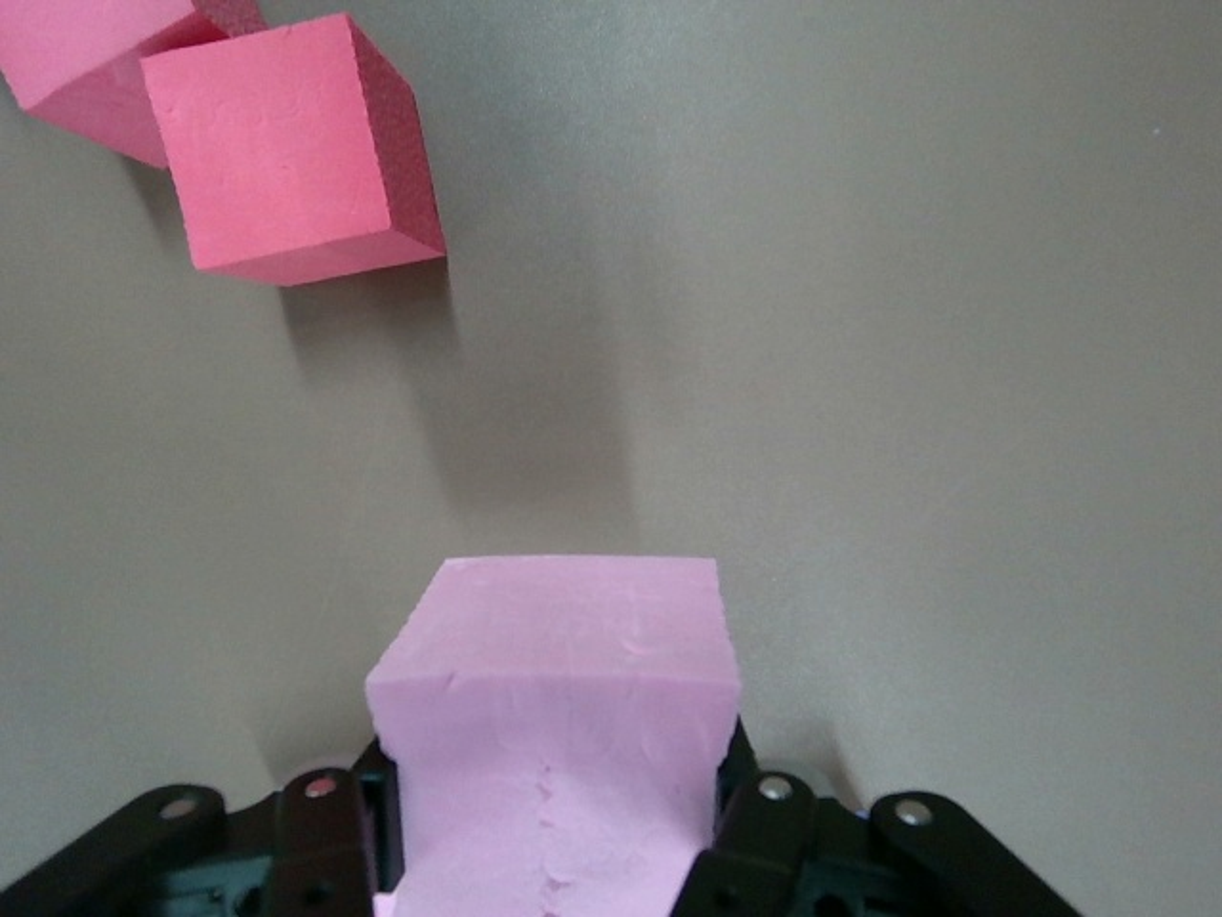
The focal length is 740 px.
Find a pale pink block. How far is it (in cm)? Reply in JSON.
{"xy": [554, 696], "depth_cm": 11.9}
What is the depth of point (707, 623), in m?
0.136
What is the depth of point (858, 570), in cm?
28.1
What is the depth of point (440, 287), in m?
0.271
